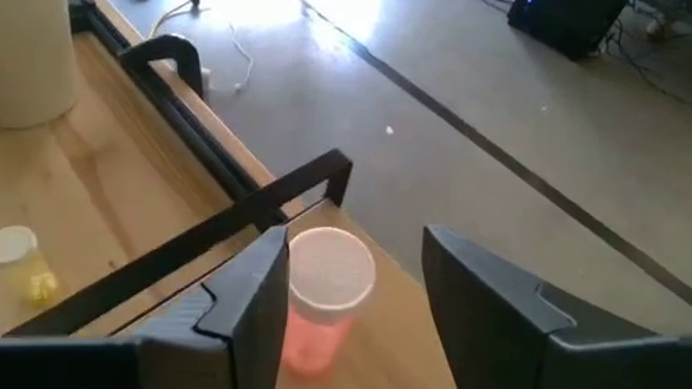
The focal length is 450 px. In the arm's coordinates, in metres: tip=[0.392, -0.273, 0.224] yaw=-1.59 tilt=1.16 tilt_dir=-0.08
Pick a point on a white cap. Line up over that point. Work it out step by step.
White cap: pixel (11, 242)
Where the gripper would land: (351, 283)
Error right in the image ≈ -0.182 m
Error up in the image ≈ 0.098 m
Image right, in the arm's axes = (cos(yaw), sin(yaw)) = (cos(-1.59), sin(-1.59)) = (-0.019, -1.000)
Image up, in the arm's axes = (-sin(yaw), cos(yaw)) = (1.000, -0.019)
Move = error right × image right + error up × image up = -0.182 × (-0.019, -1.000) + 0.098 × (1.000, -0.019) = (0.101, 0.180) m
Goal = tip + move = (0.392, -0.273) + (0.101, 0.180) = (0.493, -0.093) m
Length of the move = √(0.101² + 0.180²) = 0.206 m
Lined up before moving (within 0.02 m)? 0.206 ≥ 0.02, so no
